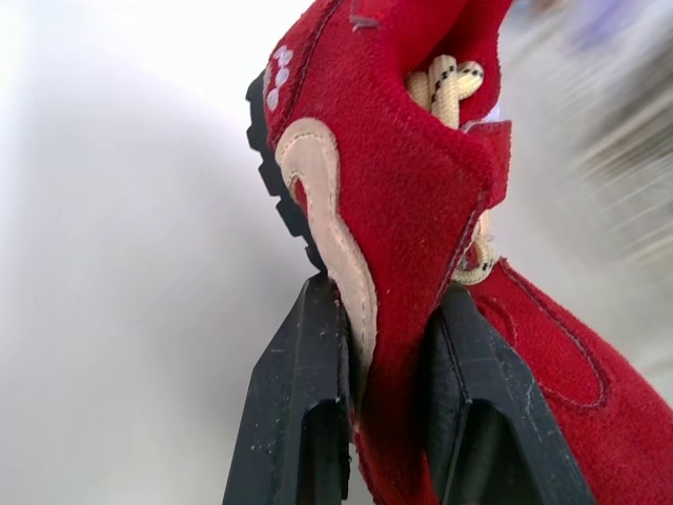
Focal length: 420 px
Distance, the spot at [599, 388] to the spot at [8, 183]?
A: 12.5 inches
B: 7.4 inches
B

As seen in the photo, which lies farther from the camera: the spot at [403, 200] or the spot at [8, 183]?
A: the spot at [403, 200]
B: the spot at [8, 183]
B

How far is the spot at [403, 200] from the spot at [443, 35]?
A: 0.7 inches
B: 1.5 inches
B

